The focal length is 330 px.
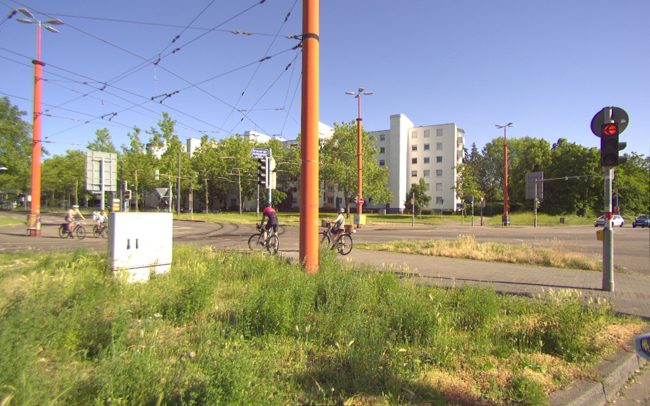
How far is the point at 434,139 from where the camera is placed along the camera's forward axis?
233 feet

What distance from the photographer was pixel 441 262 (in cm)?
956

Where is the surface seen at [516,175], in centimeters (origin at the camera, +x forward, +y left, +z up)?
(7536, -4264, 661)

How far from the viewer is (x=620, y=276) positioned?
7.72 metres

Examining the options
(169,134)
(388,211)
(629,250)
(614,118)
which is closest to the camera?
(614,118)

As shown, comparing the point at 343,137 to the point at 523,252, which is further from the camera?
the point at 343,137

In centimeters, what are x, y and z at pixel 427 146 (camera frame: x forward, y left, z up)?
(7181, -2149, 1221)

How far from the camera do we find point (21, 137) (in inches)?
2369

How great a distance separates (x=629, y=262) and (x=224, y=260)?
11.5 m

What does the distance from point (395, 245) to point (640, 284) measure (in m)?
7.36

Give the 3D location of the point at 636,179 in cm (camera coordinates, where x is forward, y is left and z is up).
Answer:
(6087, -5649, 464)

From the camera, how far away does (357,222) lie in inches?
1250

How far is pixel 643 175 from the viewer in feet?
219

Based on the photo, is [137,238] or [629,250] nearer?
[137,238]

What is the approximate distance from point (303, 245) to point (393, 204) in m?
64.9

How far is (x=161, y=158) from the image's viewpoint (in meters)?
46.1

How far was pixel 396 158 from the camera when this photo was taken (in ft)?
232

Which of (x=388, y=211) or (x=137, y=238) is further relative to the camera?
(x=388, y=211)

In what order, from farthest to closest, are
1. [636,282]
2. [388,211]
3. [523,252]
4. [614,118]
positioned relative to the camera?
[388,211] > [523,252] > [636,282] > [614,118]

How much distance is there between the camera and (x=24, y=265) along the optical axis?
783 centimetres

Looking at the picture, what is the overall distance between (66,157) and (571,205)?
91.2 m

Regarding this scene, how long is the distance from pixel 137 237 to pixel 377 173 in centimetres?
5083

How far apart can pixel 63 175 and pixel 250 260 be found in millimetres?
69959
